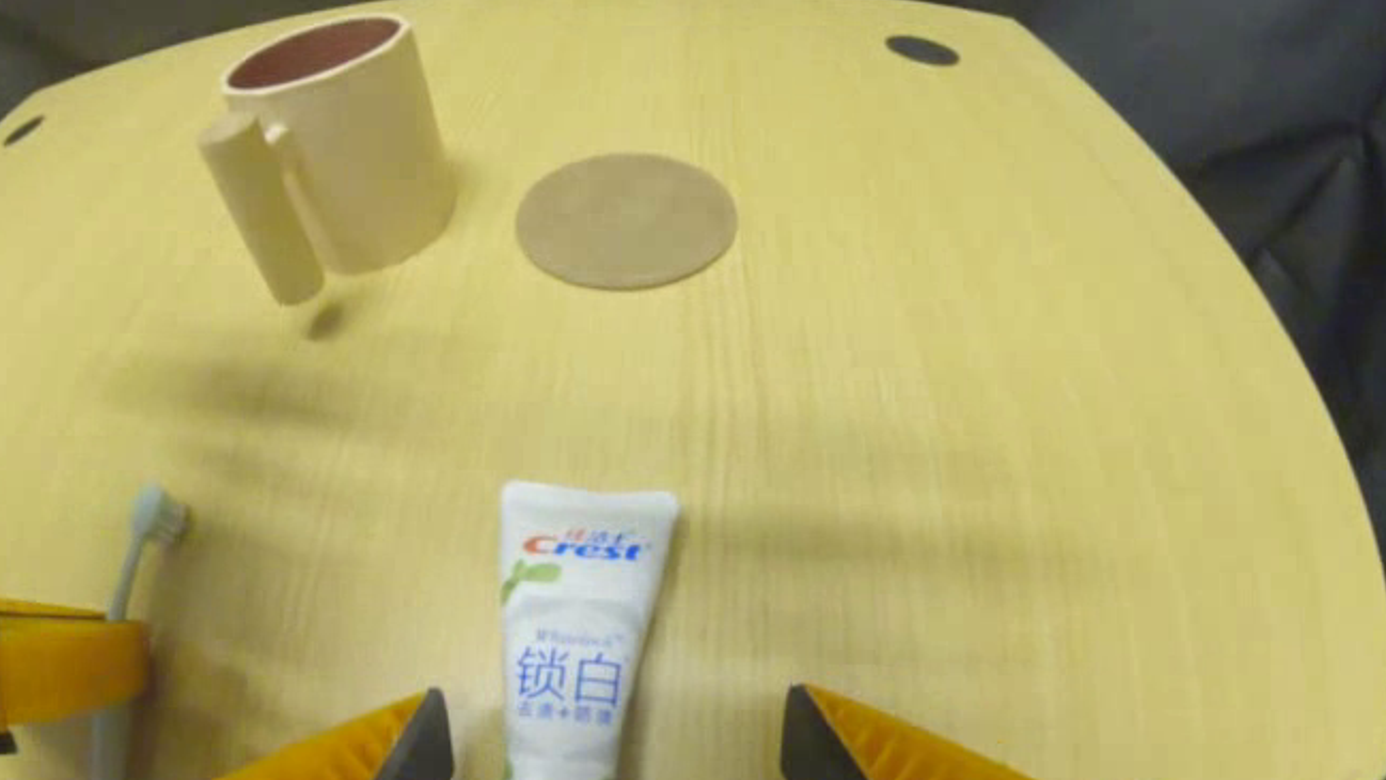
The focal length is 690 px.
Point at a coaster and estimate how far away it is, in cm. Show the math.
Position in the image: (626, 216)
Edge pixels: (517, 222), (735, 222)
Size in the image = 735 - 517 = 218 px
Real size ≈ 9.2 cm
Depth = focal length * real size / size in the image = 690 * 9.2 / 218 = 29.1 cm
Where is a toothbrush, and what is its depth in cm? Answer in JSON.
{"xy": [161, 520], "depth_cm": 18.5}
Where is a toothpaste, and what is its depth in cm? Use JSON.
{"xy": [579, 537], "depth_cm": 17.4}
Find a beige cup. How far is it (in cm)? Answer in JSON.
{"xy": [323, 146], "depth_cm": 21.5}
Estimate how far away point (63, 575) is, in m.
0.18
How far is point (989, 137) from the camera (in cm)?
33.0
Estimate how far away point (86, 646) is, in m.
0.12
